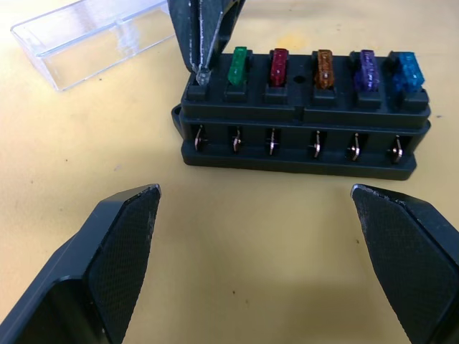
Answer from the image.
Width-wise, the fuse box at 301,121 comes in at 4.9 cm.
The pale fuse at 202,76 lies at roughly 11.2 cm from the camera.
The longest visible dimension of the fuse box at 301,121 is 9.1 cm.
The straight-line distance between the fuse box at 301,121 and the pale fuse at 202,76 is 4.3 cm.
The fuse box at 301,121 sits 11.0 cm from the camera.
